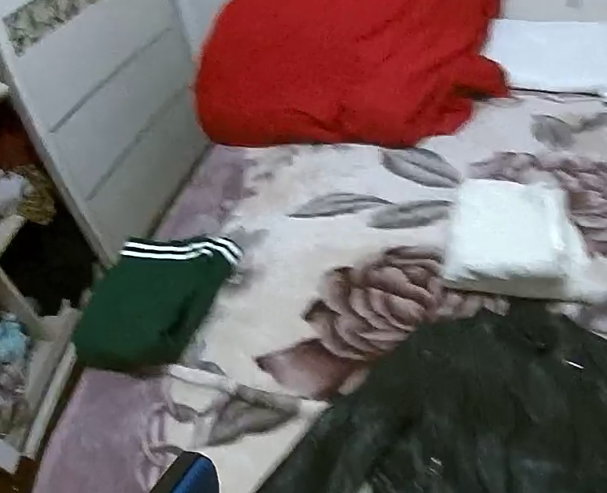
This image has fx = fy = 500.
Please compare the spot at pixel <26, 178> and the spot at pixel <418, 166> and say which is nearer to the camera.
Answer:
spot at pixel <418, 166>
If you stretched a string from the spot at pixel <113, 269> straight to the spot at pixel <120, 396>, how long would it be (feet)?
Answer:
1.1
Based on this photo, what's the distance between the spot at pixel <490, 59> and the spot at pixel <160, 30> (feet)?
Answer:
4.4
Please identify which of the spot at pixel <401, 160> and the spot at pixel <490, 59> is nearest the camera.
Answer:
spot at pixel <401, 160>
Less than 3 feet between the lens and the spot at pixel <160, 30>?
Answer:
no
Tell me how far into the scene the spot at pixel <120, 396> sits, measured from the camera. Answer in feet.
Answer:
3.1
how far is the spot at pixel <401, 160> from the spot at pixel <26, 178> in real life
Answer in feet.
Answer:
4.1
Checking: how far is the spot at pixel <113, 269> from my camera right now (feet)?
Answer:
3.7
